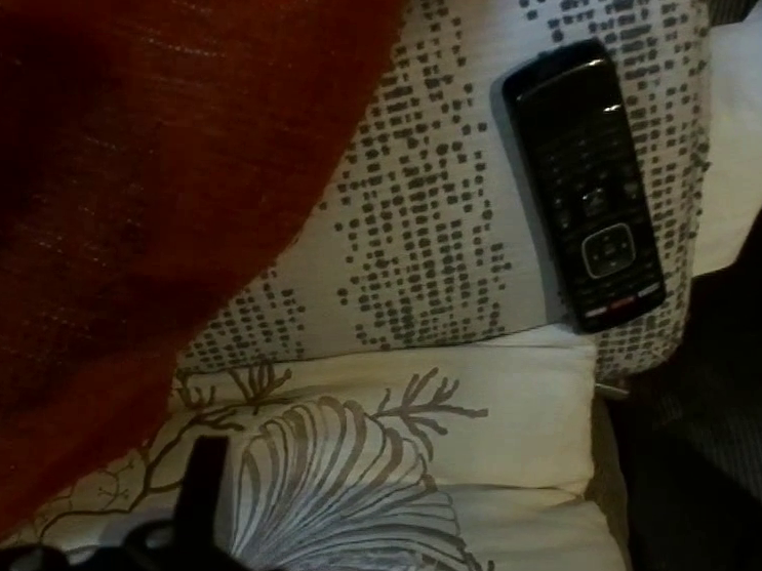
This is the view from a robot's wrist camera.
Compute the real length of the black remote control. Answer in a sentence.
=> Tip to tip, the black remote control measures about 154 millimeters.
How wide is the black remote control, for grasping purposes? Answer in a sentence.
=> The black remote control has a width of 54 millimeters.
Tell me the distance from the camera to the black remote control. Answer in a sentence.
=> Measured from the camera, the black remote control is 371 millimeters away.
